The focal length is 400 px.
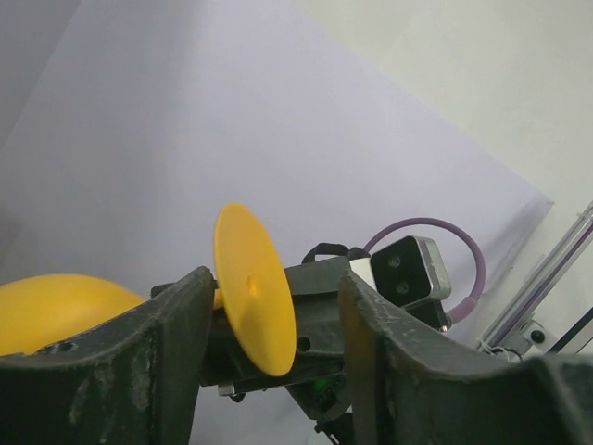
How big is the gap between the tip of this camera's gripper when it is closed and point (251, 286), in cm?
2.1

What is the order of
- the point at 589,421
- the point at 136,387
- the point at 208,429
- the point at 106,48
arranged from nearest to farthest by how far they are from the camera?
1. the point at 589,421
2. the point at 136,387
3. the point at 106,48
4. the point at 208,429

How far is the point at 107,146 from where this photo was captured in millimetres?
788

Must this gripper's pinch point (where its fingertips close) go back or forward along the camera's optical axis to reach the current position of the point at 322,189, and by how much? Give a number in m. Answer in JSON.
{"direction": "forward", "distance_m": 0.651}

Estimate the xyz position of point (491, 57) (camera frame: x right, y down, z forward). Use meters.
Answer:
(0.399, -0.336, 0.817)

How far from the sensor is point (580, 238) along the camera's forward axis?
71.1cm

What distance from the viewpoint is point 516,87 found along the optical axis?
32.43 inches

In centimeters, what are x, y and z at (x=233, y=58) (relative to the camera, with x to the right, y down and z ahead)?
(-12.2, -31.3, 76.4)

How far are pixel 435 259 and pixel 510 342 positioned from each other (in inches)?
24.07

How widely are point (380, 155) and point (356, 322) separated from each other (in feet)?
2.373

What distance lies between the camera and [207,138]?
783 millimetres

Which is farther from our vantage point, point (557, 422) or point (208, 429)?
point (208, 429)

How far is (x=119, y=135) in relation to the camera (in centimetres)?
78.4

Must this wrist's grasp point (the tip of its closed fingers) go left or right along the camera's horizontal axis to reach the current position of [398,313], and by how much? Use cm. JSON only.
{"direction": "right", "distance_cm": 3.3}

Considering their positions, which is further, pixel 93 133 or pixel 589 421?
pixel 93 133

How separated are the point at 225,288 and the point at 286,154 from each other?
66.8cm

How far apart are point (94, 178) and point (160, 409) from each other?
81.2 cm

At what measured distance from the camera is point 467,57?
81.7 centimetres

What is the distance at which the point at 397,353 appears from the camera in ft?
0.235

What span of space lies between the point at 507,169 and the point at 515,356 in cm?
36.3

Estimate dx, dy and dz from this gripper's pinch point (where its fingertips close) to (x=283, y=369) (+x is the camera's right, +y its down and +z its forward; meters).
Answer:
(0.003, 0.042, 0.015)

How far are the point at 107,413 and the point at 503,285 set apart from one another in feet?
2.996

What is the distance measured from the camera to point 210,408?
2.761 ft

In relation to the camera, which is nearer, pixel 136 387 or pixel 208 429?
pixel 136 387

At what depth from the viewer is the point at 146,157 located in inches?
31.04

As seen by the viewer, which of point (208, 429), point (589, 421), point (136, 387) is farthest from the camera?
point (208, 429)

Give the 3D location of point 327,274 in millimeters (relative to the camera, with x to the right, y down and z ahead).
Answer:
(19, 31, 241)
